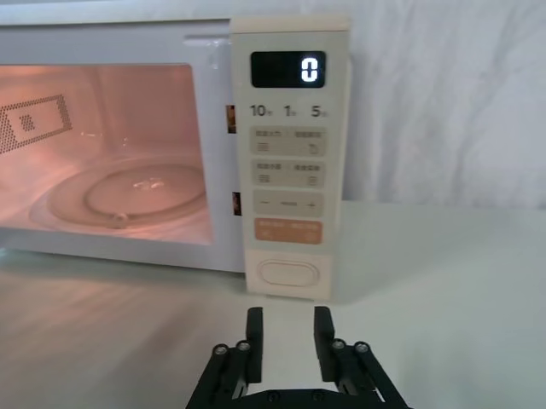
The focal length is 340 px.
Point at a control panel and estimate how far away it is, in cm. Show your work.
Location: (287, 273)
Opposite edges: (290, 16), (290, 296)
Span in pixels = 296 - 16 = 280 px
Physical span: about 23.3 cm
Depth = focal length * physical span / span in pixels = 340 * 23.3 / 280 = 28.3 cm
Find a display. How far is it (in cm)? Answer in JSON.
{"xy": [300, 70], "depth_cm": 23.0}
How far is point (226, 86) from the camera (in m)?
0.24
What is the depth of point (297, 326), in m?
0.31
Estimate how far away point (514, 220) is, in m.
0.47
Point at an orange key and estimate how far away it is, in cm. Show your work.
Location: (287, 231)
Opposite edges: (254, 228), (322, 233)
Span in pixels = sqrt((322 - 254)^2 + (233 - 228)^2) = 68 px
Physical span: about 5.8 cm
Depth = focal length * physical span / span in pixels = 340 * 5.8 / 68 = 29.0 cm
